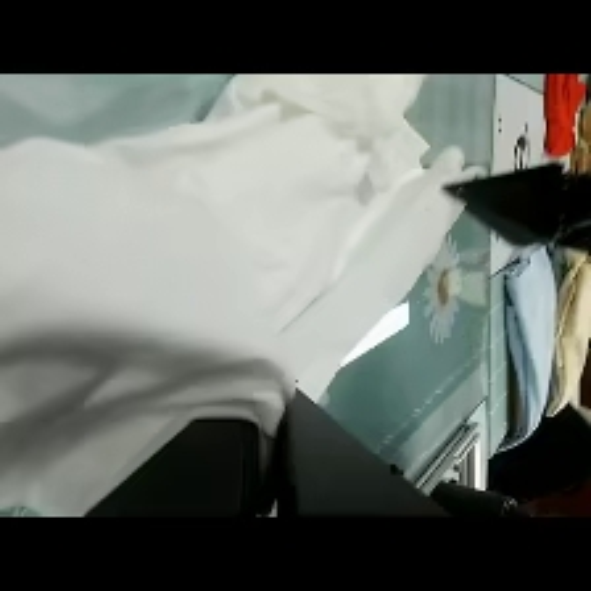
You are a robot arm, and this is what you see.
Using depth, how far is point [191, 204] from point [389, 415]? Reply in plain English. As the crow flies, point [191, 204] to point [389, 415] is 33.5 cm.
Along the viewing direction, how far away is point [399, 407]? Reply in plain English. Point [399, 407] has a depth from the camera of 59.9 cm.
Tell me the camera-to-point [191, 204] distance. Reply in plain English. The distance from the camera to point [191, 204] is 31.8 cm.
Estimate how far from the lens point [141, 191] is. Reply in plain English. The range from the camera to point [141, 191] is 28.8 cm.
